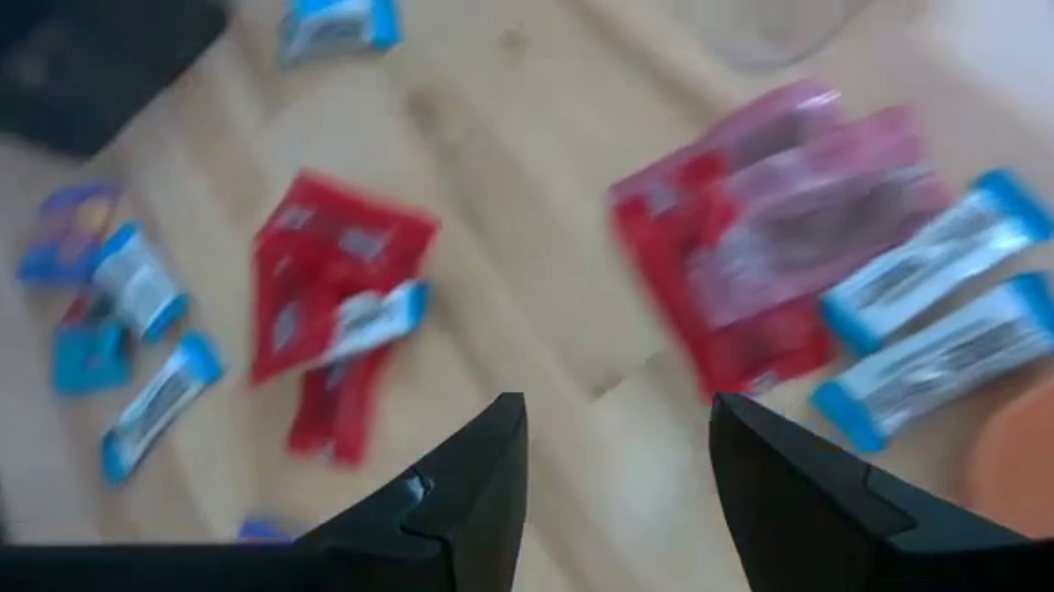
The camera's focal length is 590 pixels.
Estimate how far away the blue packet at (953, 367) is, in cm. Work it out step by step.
True size: about 2.7 cm
Edges: (932, 325), (966, 391)
Size in the image = sqrt((966 - 932)^2 + (391 - 325)^2) = 74 px
Depth = focal length * true size / size in the image = 590 * 2.7 / 74 = 21.5 cm
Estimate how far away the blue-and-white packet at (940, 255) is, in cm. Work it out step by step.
True size: about 8.9 cm
Edges: (831, 326), (1033, 196)
Size in the image = sqrt((1033 - 831)^2 + (326 - 196)^2) = 240 px
Depth = focal length * true size / size in the image = 590 * 8.9 / 240 = 21.9 cm
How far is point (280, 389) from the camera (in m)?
0.33
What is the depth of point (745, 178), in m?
0.27
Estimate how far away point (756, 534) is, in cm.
8.7
